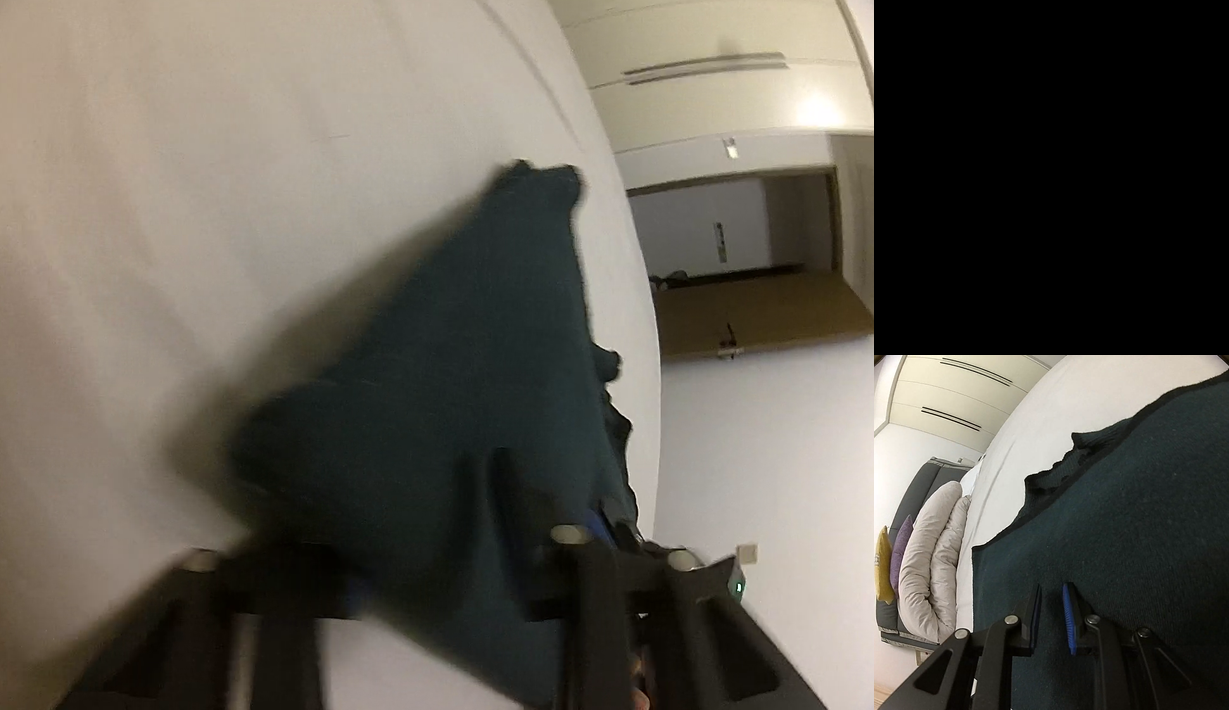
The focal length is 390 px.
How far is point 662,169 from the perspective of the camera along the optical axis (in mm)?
2341

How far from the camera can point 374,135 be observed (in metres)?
0.16

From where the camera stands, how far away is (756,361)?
1.89 metres

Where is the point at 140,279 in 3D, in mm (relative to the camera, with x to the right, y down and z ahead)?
(-75, -19, 78)

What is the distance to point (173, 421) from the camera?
0.08 metres

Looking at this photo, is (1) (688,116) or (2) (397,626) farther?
(1) (688,116)

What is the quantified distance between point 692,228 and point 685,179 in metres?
0.90

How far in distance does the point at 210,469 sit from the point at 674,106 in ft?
8.69

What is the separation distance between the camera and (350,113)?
0.15m

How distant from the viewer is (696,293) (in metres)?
2.70

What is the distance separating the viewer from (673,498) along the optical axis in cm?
155.1

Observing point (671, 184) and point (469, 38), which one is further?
point (671, 184)

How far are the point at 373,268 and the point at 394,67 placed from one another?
5.06 inches

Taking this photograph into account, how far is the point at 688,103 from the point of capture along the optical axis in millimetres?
1636

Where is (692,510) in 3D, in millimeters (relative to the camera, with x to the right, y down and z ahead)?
(1167, 709, 1436)

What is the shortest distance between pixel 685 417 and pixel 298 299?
2.33 m

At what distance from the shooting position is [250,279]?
10.6cm

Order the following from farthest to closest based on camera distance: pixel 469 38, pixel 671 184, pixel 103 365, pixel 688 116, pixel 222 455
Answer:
pixel 671 184 > pixel 688 116 > pixel 469 38 > pixel 222 455 > pixel 103 365

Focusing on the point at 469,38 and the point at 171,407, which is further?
the point at 469,38

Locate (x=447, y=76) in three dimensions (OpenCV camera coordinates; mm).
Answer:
(7, -197, 228)

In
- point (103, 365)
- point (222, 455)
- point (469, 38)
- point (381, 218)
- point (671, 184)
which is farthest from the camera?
point (671, 184)

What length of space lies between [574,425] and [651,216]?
3.75 m

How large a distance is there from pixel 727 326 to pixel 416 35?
2.85 m
